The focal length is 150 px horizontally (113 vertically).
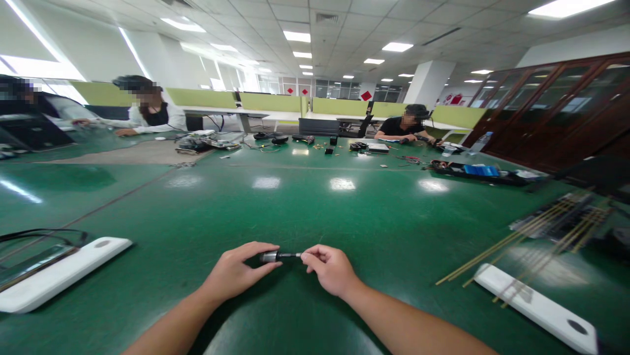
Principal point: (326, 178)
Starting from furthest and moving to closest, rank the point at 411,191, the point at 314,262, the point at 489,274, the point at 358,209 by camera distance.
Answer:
the point at 411,191
the point at 358,209
the point at 489,274
the point at 314,262

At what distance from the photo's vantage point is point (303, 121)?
60.44 inches

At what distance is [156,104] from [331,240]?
2.04 m

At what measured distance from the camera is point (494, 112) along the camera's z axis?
3586mm

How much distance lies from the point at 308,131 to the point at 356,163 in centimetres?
88.8

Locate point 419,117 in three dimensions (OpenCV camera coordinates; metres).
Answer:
(0.815, -0.711, 1.347)

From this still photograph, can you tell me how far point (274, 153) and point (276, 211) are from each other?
67.1 cm

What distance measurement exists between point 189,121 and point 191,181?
1.75 meters

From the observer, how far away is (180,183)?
2.066 ft

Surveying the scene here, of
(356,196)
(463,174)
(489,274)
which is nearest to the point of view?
(489,274)

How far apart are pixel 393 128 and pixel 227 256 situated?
1865 mm

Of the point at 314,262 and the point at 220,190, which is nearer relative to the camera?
the point at 314,262

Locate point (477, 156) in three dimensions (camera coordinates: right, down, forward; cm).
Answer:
(118.7, -22.6, 120.1)

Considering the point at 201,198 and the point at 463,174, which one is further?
the point at 463,174

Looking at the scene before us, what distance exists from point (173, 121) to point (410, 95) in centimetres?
704.6

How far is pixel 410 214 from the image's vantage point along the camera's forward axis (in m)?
0.53

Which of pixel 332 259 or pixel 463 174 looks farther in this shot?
pixel 463 174

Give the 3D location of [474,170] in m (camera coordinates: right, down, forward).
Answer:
(0.825, -0.061, 0.854)

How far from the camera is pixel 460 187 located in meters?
0.73

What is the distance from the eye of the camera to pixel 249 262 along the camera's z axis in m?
0.35

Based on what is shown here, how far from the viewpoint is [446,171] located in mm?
877

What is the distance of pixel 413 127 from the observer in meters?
1.58

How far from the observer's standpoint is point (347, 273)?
0.913ft
